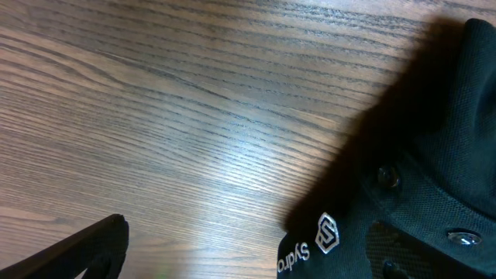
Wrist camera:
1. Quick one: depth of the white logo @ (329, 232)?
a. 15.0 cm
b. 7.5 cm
a.
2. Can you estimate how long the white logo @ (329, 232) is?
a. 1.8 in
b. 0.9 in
b.
